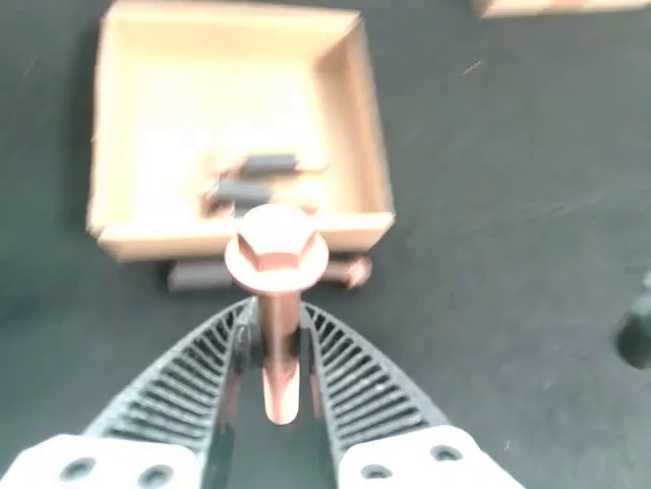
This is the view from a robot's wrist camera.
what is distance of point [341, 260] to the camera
0.281 m.
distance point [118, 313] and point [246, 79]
0.177 m.
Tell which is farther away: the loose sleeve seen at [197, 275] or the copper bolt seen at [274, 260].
The loose sleeve.
